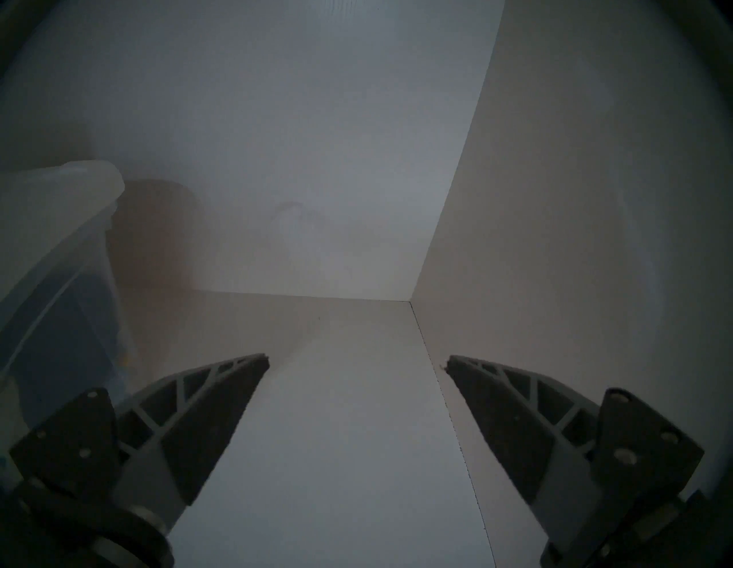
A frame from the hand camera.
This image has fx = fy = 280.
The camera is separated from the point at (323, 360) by 378 millimetres.
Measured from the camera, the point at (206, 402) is 72 millimetres away.
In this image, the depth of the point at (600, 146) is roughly 161 millimetres.
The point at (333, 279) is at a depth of 458 millimetres.
